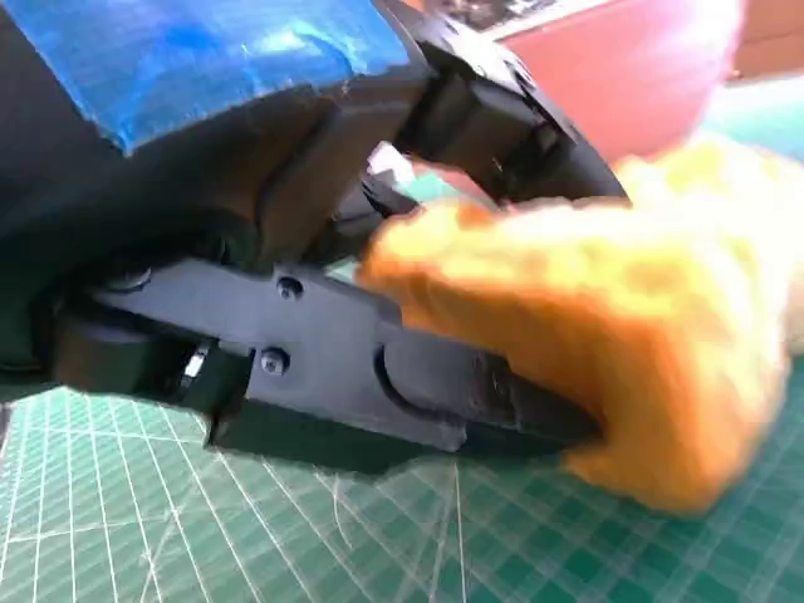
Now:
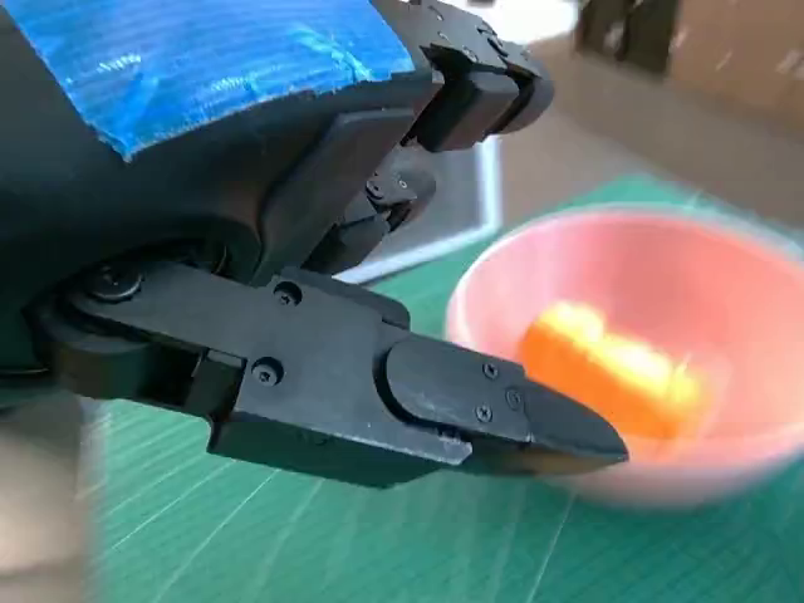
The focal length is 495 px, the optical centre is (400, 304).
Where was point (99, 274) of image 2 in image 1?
on the gripper
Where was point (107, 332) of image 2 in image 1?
on the gripper
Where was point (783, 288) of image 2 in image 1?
out of view
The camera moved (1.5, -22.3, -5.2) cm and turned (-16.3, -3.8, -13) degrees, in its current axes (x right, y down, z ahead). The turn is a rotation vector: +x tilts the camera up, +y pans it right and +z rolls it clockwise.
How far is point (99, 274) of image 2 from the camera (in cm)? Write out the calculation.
In image 1: it moves with the camera, so can't triangulate
Estimated depth ~ 6.1 cm
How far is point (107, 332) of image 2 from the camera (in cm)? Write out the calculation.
In image 1: it moves with the camera, so can't triangulate
Estimated depth ~ 6.2 cm
